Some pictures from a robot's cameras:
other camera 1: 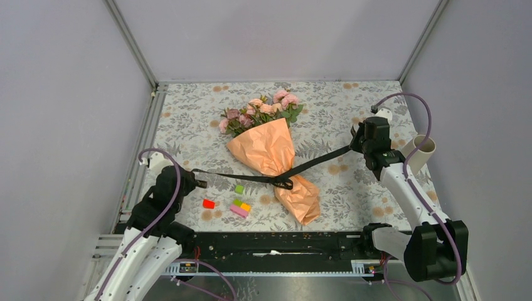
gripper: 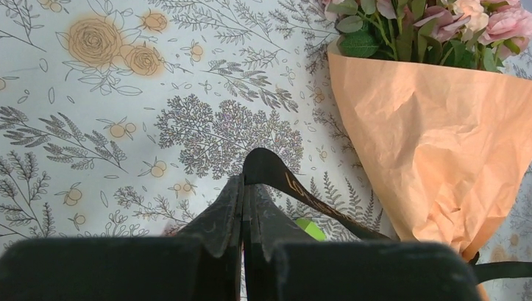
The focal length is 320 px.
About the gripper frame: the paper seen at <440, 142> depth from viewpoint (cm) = 29.8
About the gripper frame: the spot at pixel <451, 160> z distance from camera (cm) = 30.5
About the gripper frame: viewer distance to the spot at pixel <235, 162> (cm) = 30.8
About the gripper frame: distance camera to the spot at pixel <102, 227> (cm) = 25.0
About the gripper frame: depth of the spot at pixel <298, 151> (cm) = 34.2
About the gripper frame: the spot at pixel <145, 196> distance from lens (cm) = 26.7
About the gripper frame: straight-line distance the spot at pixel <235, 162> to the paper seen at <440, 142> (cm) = 19.2
